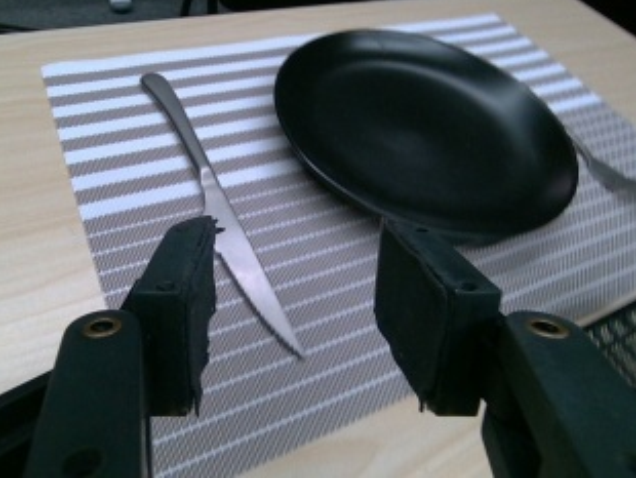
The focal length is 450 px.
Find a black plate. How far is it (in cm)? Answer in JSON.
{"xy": [427, 136], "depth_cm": 32.3}
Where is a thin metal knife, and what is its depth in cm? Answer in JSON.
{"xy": [234, 249], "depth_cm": 25.1}
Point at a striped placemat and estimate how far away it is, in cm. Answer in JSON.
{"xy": [573, 267], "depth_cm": 27.8}
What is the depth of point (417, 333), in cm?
8.5
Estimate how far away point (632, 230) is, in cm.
30.3
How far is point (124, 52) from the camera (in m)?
0.35
